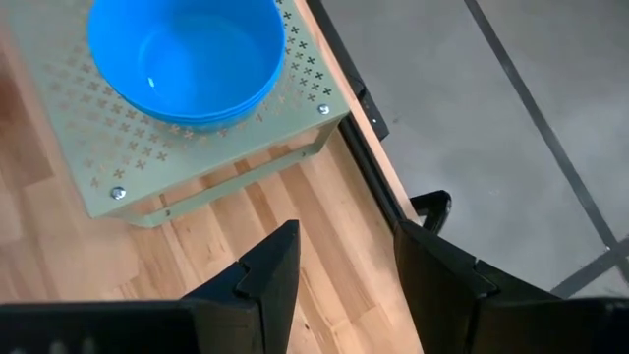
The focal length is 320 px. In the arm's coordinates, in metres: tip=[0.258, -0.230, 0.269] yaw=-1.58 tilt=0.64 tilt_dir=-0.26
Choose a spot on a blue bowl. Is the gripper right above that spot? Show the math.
Blue bowl: at (189, 53)
Where the gripper would land: (285, 253)
Offset right in the image ≈ -0.092 m
Offset up in the image ≈ 0.144 m
Image right, in the arm's axes = (cos(yaw), sin(yaw)) = (cos(-1.58), sin(-1.58)) = (-0.009, -1.000)
Image up, in the arm's axes = (-sin(yaw), cos(yaw)) = (1.000, -0.009)
Move = offset right · image right + offset up · image up = -0.092 · (-0.009, -1.000) + 0.144 · (1.000, -0.009) = (0.145, 0.091) m
New position = tip + move = (0.258, -0.230) + (0.145, 0.091) = (0.403, -0.139) m
Length of the move = √(0.145² + 0.091²) = 0.171 m
Lined up (within 0.02 m)? 0.171 ≥ 0.02, so no
